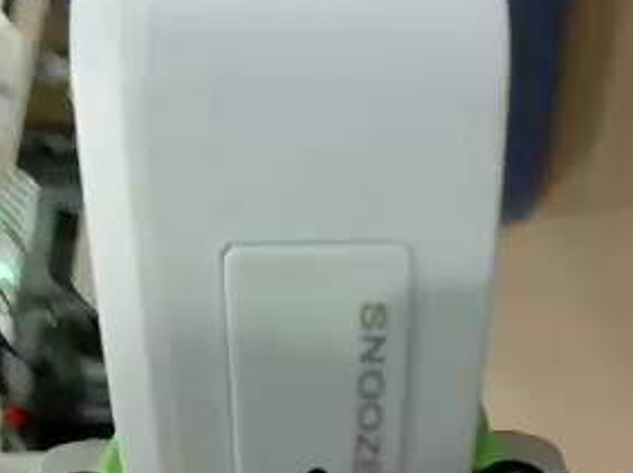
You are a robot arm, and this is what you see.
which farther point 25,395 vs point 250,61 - Point 25,395
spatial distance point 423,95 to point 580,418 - 15 inches
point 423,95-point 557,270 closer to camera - Point 423,95
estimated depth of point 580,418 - 17 inches
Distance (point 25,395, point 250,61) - 84 inches
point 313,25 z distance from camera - 3 inches
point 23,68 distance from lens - 71 inches
